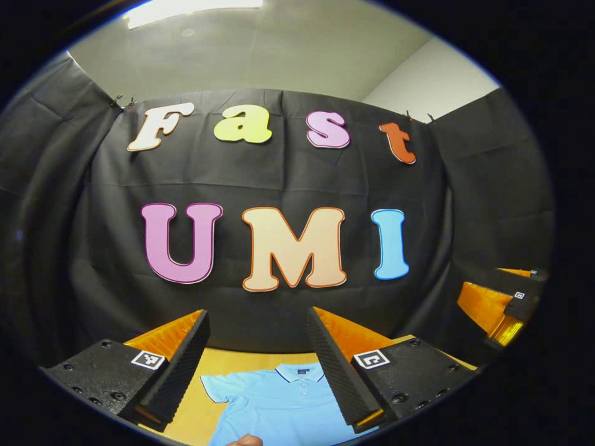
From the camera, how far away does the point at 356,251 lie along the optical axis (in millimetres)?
646

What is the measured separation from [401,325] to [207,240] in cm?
85.8

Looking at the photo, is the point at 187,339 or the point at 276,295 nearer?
the point at 187,339

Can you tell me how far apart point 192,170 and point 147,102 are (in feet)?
2.363

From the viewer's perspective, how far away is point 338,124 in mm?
792

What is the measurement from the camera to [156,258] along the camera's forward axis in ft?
1.732

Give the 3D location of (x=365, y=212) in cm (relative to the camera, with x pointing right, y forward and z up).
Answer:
(24.2, 67.3, 4.1)

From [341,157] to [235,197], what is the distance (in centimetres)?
44.3

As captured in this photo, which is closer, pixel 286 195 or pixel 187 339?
pixel 187 339

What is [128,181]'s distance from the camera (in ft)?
1.798

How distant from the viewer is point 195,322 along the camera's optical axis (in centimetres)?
10.6

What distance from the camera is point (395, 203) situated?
0.694 m

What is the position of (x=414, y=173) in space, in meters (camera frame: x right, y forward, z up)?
(0.527, 0.737, 0.241)

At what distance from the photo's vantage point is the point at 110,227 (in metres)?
0.498

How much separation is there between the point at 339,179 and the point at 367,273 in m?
0.384

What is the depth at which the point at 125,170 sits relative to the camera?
1.812 feet

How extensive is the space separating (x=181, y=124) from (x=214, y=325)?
935 mm

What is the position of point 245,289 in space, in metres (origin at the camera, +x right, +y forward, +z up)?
(-0.157, 0.576, -0.240)

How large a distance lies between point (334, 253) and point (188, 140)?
741 mm

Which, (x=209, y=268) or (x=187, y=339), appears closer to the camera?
(x=187, y=339)

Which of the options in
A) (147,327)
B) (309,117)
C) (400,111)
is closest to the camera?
(147,327)

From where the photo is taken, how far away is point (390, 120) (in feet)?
2.754

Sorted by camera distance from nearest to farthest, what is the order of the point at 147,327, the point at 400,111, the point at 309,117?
the point at 147,327, the point at 309,117, the point at 400,111
